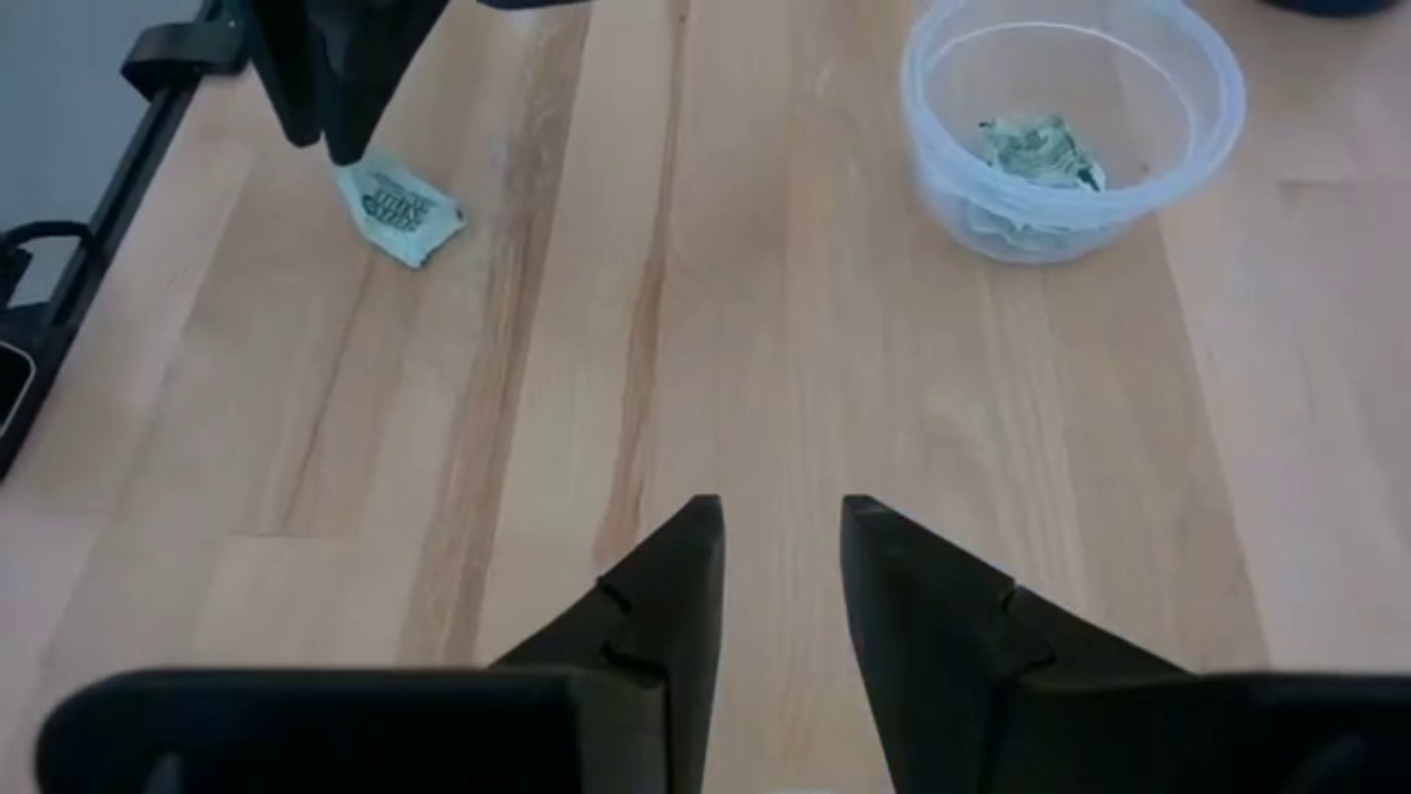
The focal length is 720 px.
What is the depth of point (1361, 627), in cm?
20.4
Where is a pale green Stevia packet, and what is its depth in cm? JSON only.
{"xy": [408, 219], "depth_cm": 28.5}
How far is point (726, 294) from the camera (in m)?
0.27
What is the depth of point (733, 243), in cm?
27.4
